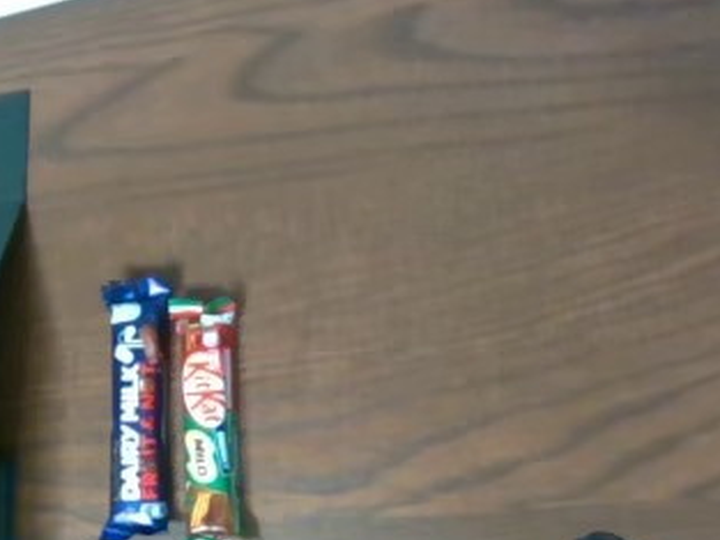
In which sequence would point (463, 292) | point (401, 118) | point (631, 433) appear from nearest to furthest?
point (631, 433) → point (463, 292) → point (401, 118)

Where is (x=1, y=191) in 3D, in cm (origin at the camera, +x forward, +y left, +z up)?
(46.0, 23.3, 5.2)

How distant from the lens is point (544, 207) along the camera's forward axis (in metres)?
0.41

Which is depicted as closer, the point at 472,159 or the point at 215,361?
the point at 215,361

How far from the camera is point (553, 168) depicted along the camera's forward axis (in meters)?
0.42

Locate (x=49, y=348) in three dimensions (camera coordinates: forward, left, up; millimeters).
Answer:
(428, 188, -47)

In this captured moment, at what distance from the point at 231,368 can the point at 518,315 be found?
155 millimetres

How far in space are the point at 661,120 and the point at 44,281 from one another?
0.36 m

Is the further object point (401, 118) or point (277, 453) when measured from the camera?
point (401, 118)

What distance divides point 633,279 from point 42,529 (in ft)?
1.14

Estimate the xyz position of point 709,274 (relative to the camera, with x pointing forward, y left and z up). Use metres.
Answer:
(0.393, -0.167, -0.003)

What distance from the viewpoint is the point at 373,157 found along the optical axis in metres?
0.43

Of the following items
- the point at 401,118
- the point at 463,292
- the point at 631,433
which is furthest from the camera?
the point at 401,118

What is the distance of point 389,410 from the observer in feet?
1.29

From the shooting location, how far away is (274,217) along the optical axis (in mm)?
432

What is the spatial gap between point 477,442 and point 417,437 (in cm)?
2.9

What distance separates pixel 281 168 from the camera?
0.44 m

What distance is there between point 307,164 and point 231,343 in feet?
0.37

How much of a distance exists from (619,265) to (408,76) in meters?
0.15

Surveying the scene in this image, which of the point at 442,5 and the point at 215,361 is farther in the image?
the point at 442,5

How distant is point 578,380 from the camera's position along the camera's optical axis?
0.39 metres

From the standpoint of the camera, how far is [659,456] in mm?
373

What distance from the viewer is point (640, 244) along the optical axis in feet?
1.32
